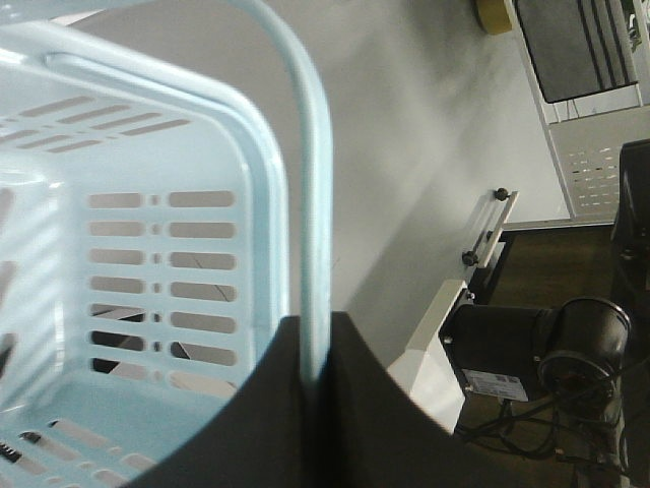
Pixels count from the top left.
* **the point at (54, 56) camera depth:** 17 cm
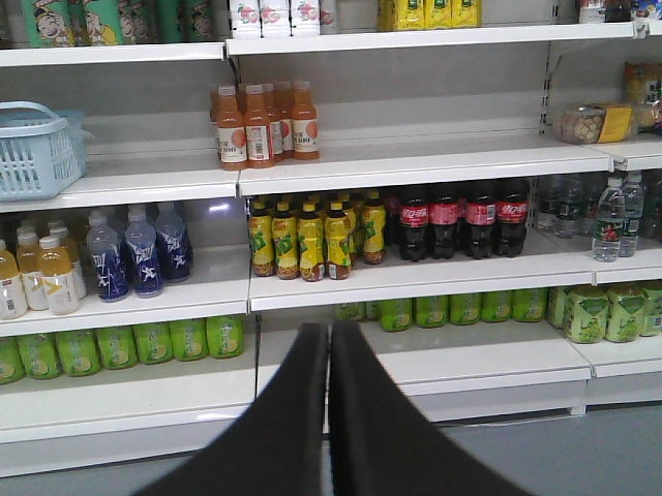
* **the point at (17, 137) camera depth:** 101 cm
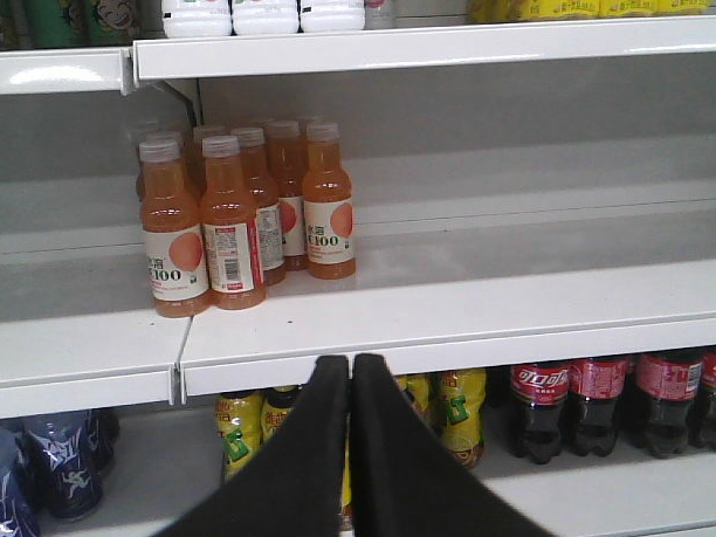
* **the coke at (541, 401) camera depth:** 82 cm
